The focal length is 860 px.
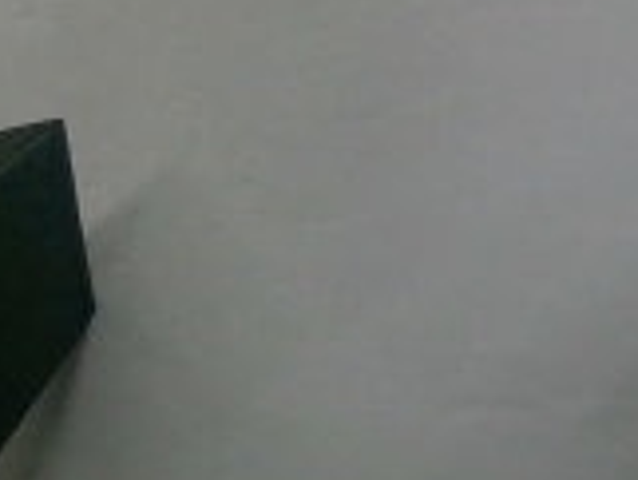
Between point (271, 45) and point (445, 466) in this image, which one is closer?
point (445, 466)

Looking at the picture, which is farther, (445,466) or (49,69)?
(49,69)

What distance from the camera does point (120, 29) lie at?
0.377ft

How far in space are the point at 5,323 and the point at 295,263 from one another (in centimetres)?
3.3

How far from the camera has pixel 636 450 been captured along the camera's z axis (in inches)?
3.54

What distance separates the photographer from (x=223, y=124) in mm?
109

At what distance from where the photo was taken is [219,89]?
11.1cm

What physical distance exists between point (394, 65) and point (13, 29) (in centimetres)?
5.0

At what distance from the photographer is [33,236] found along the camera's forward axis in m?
0.082

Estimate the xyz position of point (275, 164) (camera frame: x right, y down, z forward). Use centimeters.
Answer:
(-0.5, -0.9, 10.6)

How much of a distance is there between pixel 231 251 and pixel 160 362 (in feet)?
0.048

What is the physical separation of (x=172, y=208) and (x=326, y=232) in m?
0.019

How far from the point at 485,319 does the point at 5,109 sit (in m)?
0.065

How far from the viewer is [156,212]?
106 mm

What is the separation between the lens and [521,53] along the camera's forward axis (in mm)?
108

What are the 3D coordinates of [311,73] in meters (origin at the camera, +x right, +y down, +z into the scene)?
(-0.001, -0.021, 0.110)

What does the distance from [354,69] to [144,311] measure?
0.039 meters

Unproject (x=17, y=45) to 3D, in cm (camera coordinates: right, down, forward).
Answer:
(-3.8, -2.5, 11.6)

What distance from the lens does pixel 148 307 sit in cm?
10.1

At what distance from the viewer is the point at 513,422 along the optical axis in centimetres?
9.3
